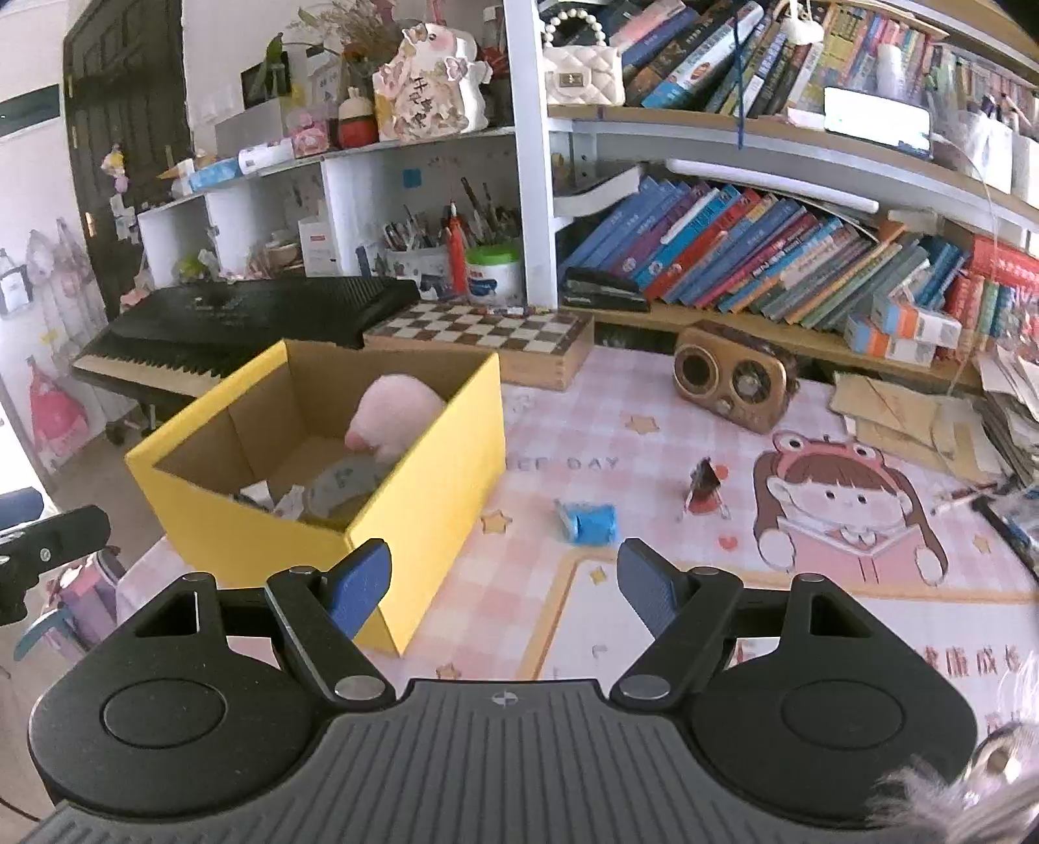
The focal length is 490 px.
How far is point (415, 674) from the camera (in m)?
0.28
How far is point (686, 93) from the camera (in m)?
0.50
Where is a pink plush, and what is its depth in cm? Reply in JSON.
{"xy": [398, 408], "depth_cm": 36.9}
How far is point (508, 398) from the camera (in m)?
0.56
